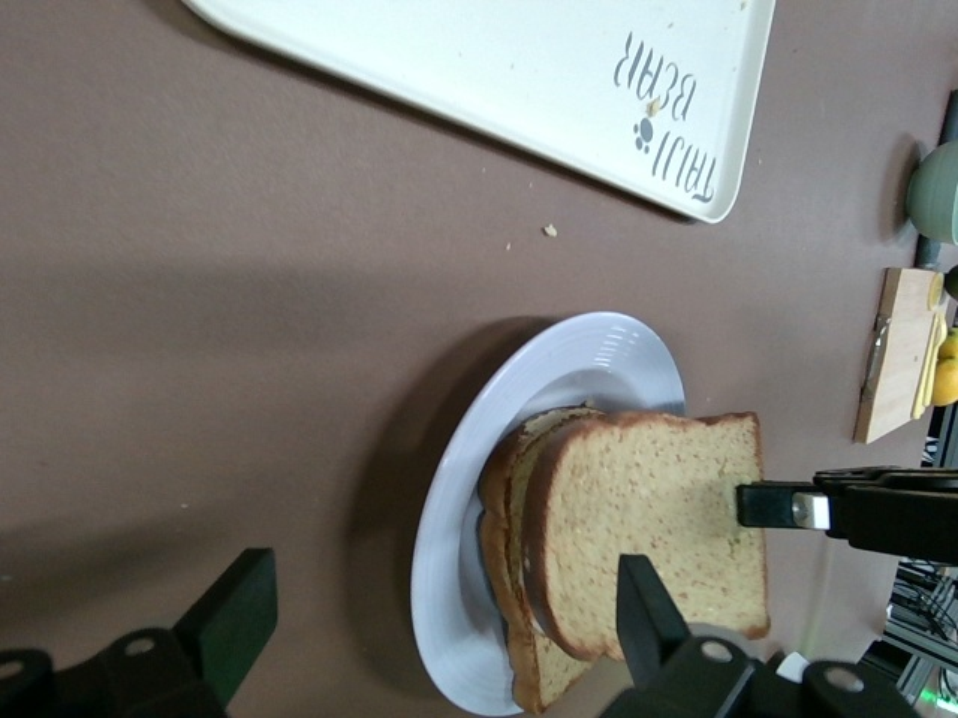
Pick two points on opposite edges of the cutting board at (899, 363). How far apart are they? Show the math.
Physical size ≈ 23.5 cm
Edges: (886, 433), (918, 270)
Apparent size = √((918 - 886)² + (433 - 270)²) = 166 px
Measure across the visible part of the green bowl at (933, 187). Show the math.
Physical size ≈ 10.4 cm
Edges: (931, 153), (931, 238)
Apparent size = 238 - 153 = 85 px
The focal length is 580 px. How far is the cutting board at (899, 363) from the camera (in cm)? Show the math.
Depth = focal length · physical size / apparent size = 580 · 23.5 / 166 = 82.1 cm
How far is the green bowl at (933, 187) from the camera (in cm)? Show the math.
Depth = focal length · physical size / apparent size = 580 · 10.4 / 85 = 71.0 cm
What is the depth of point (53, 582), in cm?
18.1
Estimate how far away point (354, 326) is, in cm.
23.7
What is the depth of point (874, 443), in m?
0.872
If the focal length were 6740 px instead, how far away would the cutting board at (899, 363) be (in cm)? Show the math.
Depth = focal length · physical size / apparent size = 6740 · 23.5 / 166 = 954.2 cm
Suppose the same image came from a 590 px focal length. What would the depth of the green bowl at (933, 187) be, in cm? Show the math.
Depth = focal length · physical size / apparent size = 590 · 10.4 / 85 = 72.2 cm
